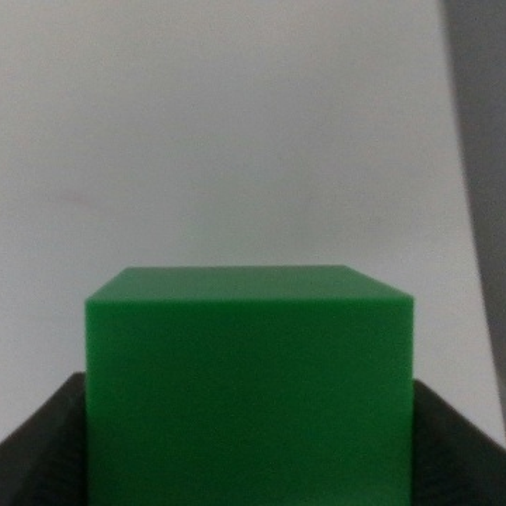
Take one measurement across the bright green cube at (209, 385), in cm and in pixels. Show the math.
True size ≈ 5.0 cm
Edge pixels: (86, 385), (411, 385)
Apparent size = 411 - 86 = 325 px
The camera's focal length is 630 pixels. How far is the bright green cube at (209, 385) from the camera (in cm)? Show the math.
Depth = focal length · true size / apparent size = 630 · 5.0 / 325 = 9.7 cm
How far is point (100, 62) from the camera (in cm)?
18.6
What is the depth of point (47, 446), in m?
0.09
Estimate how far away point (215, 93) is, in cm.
18.6
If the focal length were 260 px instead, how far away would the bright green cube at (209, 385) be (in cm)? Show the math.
Depth = focal length · true size / apparent size = 260 · 5.0 / 325 = 4.0 cm
